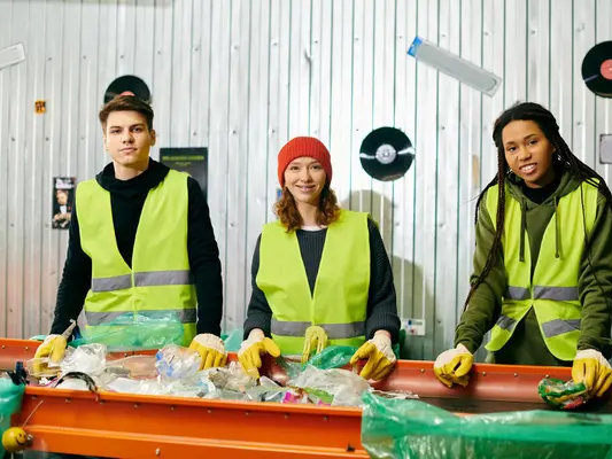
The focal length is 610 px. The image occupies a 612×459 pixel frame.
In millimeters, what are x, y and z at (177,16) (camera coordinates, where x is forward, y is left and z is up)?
(3992, 831, 1377)

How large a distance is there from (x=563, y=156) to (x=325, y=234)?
892 mm

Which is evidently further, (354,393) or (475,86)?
(475,86)

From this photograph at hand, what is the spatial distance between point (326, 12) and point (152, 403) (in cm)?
295

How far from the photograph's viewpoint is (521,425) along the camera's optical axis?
1126mm

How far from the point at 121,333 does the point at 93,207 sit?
0.56 m

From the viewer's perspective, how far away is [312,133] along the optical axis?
379 centimetres

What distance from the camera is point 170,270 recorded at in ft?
7.63

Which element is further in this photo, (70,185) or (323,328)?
(70,185)

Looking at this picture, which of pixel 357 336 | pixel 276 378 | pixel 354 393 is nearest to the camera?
pixel 354 393

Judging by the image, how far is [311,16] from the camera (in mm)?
3787

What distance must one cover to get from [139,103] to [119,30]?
1976 millimetres

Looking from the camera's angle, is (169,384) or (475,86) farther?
(475,86)

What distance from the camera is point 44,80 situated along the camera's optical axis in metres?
4.18

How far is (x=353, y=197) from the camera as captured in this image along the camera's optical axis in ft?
12.3

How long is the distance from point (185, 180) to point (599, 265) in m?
1.49

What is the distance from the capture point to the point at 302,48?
381 cm

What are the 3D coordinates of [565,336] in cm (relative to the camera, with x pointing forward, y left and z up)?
(192, -82, -34)

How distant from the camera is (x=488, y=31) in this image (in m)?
3.58

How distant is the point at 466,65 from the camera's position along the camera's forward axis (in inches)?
141

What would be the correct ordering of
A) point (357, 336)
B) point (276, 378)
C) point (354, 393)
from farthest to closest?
point (357, 336)
point (276, 378)
point (354, 393)

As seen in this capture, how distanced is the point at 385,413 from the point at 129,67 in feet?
11.3

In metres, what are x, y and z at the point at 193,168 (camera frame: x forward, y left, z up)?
(3.95, 0.72, 0.39)
